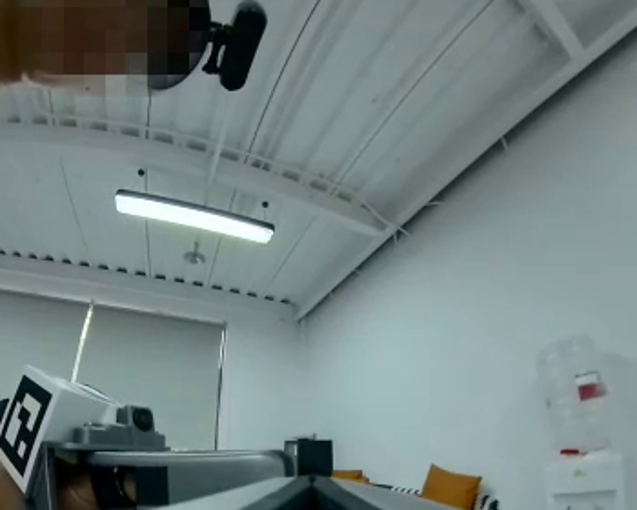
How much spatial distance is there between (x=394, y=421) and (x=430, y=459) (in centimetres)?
44.1

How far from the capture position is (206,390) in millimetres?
2859

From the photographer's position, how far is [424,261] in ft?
7.000

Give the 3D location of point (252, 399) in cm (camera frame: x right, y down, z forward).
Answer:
(-82.3, 171.4, 294.0)

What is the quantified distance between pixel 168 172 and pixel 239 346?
226.2cm

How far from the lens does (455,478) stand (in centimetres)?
110.8

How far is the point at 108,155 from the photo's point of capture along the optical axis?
67.04 inches

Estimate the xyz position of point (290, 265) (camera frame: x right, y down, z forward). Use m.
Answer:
(-0.318, 0.107, 3.143)

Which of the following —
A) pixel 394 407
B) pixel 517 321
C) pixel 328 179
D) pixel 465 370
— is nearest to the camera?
pixel 517 321

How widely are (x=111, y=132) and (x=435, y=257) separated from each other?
2.553m

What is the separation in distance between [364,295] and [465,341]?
124.1 cm

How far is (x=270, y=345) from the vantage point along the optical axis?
11.366 feet

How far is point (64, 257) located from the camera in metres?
2.655

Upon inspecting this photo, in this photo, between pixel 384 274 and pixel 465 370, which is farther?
pixel 384 274

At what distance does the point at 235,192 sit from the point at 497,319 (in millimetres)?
2124

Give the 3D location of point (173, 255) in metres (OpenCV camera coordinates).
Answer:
(-1.582, -0.050, 2.881)

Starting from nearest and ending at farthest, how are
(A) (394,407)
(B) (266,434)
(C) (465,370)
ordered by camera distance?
(C) (465,370)
(A) (394,407)
(B) (266,434)

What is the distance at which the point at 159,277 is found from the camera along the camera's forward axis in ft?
10.365

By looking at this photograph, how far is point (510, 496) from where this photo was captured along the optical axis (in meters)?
0.874

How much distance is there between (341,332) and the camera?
2878 millimetres

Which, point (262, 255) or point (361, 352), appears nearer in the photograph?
point (361, 352)

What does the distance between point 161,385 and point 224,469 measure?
340.8 cm
